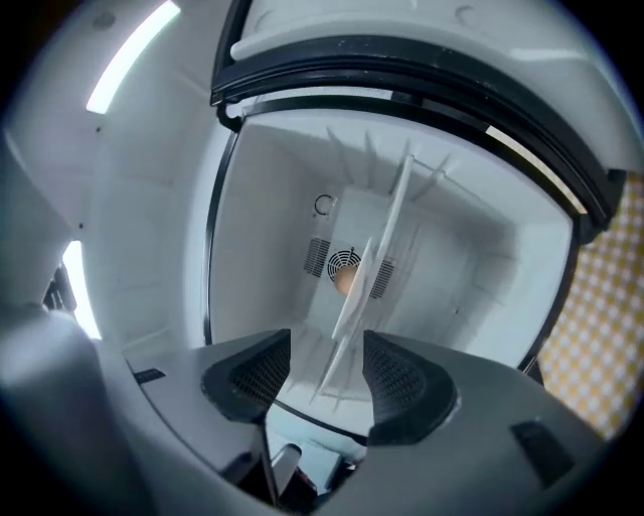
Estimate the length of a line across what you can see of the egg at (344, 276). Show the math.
Real size ≈ 3.8 cm
Opposite edges: (339, 292), (348, 265)
Apparent size = √((348 − 339)² + (292 − 265)²) = 28 px
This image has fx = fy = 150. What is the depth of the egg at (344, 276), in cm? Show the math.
Distance from the camera = focal length × real size ÷ apparent size = 150 × 3.8 ÷ 28 = 20.4 cm
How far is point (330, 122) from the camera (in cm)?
12.2
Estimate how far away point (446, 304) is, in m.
0.271
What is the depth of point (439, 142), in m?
0.093
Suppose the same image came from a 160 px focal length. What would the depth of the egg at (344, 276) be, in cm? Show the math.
Distance from the camera = focal length × real size ÷ apparent size = 160 × 3.8 ÷ 28 = 21.7 cm
